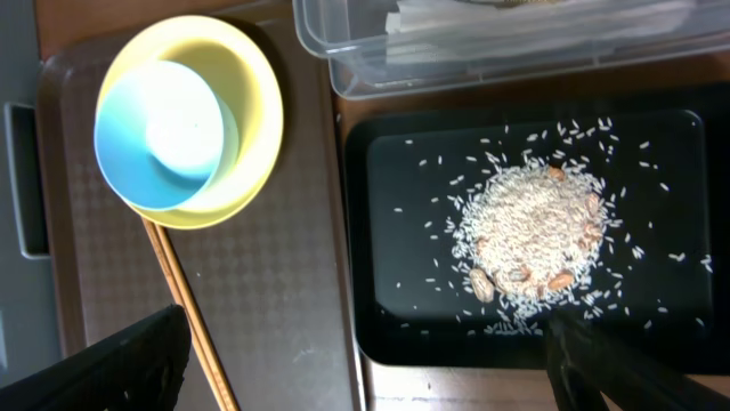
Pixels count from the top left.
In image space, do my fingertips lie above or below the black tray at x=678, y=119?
Below.
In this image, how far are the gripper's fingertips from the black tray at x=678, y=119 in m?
0.303 m.
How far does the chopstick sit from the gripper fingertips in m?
0.310 m.
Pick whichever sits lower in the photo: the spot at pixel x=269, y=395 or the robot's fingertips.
The spot at pixel x=269, y=395.
